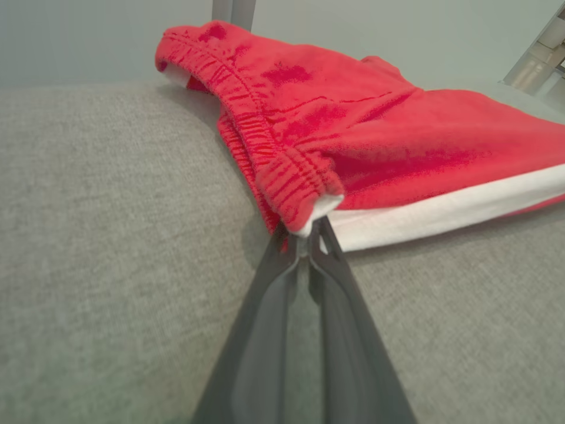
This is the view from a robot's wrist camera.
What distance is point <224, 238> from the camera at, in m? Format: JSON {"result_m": 0.103}
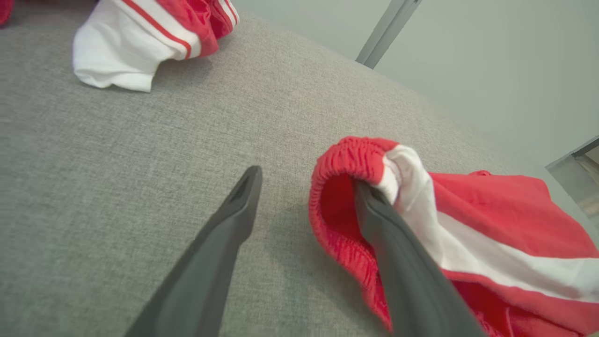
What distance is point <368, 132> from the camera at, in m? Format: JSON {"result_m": 0.222}
